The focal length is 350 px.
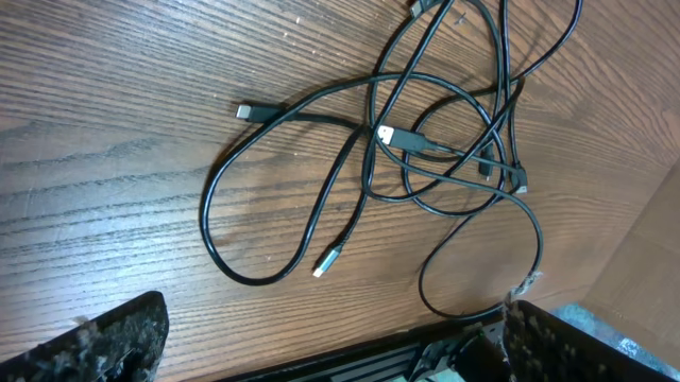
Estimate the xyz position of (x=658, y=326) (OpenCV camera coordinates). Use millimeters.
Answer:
(675, 287, 729)

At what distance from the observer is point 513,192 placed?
0.395 meters

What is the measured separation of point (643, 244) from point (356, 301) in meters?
0.769

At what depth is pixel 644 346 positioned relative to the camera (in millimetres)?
745

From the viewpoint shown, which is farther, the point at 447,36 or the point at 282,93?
the point at 447,36

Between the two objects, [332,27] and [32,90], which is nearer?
[32,90]

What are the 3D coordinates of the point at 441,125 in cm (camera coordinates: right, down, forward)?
(8.5, -5.6, 29.1)

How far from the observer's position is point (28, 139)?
0.504 feet

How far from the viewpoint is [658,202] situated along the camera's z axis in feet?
2.414

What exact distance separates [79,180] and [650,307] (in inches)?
39.95

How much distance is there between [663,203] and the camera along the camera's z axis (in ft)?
2.394

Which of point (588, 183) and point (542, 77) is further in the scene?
point (588, 183)

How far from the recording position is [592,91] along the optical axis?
1.317 feet

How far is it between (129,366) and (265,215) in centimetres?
16.0

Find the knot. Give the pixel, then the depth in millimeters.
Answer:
(426, 149), 288 millimeters

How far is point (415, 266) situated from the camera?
14.61 inches

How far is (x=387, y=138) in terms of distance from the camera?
25.3 centimetres

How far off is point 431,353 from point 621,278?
0.637 metres
